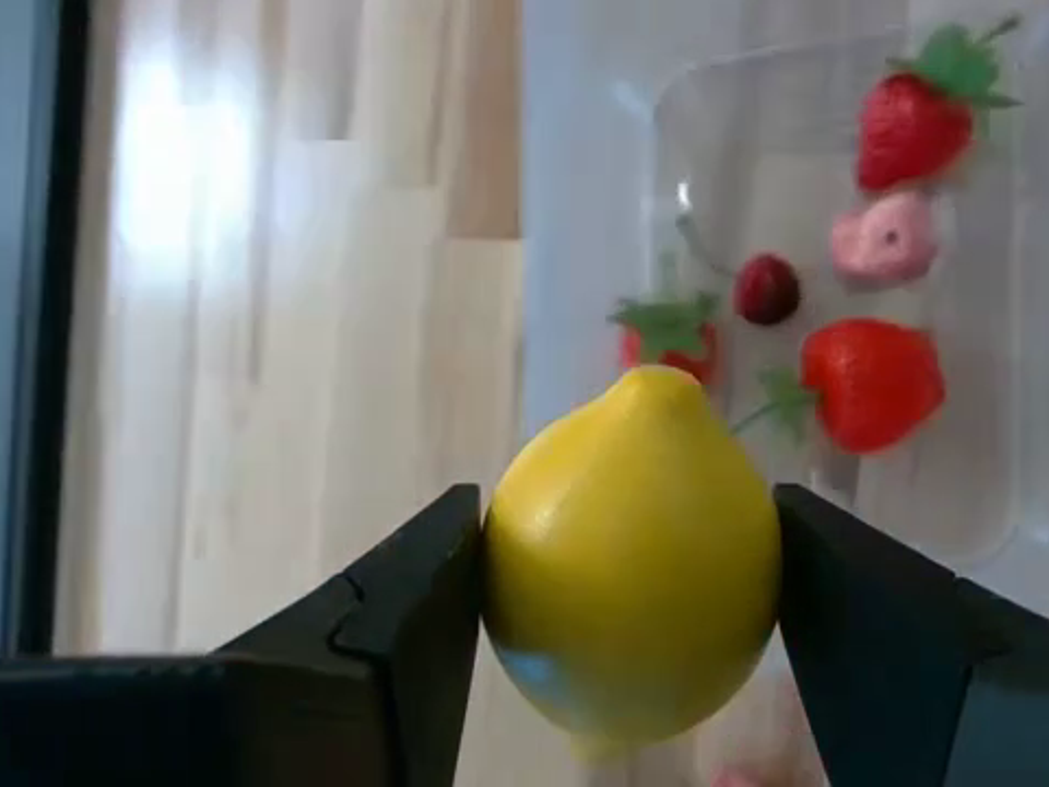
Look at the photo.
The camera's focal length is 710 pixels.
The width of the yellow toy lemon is 4 cm.
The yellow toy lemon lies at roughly 9 cm from the camera.
